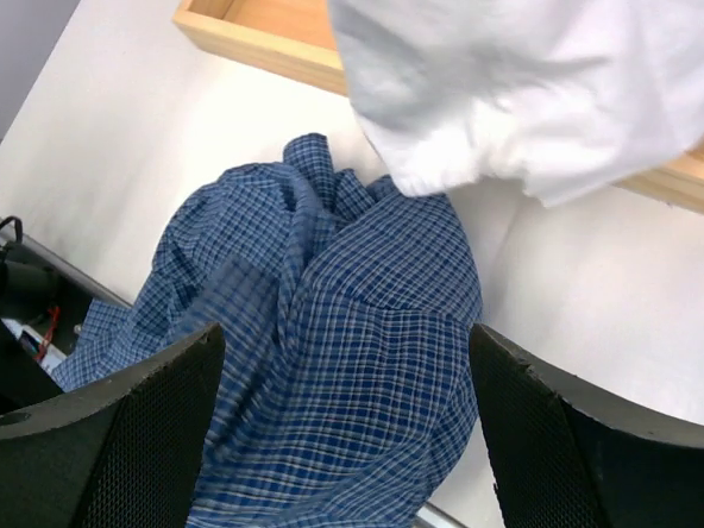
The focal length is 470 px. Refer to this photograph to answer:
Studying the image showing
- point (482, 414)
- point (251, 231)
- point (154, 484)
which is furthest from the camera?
point (251, 231)

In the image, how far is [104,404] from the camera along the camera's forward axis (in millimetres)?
84

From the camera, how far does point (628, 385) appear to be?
0.327m

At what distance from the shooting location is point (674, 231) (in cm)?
34.0

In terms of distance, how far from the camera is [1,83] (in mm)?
684

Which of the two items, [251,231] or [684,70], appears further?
[251,231]

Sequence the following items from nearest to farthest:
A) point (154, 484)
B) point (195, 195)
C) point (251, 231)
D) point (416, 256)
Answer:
point (154, 484) → point (416, 256) → point (251, 231) → point (195, 195)

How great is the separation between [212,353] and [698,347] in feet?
1.105

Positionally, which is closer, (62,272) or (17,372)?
(17,372)

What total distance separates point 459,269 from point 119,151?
17.79 inches

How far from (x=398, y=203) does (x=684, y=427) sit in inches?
10.90

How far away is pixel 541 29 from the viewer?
0.176m

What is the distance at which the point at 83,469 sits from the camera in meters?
0.074

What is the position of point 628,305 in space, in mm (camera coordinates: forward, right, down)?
(339, 204, 30)

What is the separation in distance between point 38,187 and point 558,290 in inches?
24.57

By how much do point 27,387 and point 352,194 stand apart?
26.8 centimetres

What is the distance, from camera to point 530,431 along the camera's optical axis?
0.099m

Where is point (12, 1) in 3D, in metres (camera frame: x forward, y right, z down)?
(0.658, -0.479, -0.370)

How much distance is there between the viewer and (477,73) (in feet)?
0.652

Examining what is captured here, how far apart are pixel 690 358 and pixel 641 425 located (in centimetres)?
31.1

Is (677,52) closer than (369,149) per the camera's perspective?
Yes

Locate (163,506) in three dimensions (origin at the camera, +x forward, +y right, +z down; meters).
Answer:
(0.104, -0.042, 0.054)

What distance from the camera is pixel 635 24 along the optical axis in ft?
0.574
